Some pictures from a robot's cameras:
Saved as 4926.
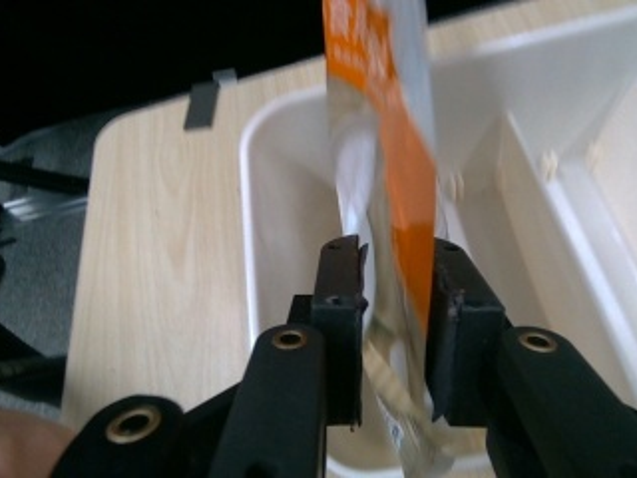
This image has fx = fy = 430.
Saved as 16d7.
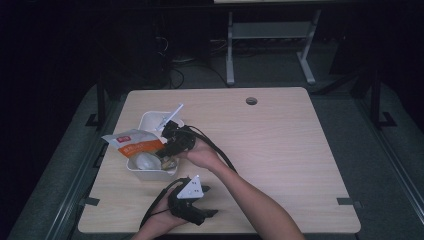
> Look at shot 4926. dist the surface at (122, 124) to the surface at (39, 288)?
approx. 100.2 cm
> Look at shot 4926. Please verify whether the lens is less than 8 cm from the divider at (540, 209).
no
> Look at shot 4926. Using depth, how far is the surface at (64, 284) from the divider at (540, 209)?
approx. 120.9 cm
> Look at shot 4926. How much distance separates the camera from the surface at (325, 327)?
approx. 7.6 cm
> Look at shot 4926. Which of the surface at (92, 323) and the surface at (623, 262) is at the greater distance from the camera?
the surface at (92, 323)
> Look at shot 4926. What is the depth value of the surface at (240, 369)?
approx. 22.9 cm
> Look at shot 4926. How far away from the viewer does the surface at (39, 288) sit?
approx. 114.4 cm
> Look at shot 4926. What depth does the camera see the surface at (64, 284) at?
approx. 113.3 cm
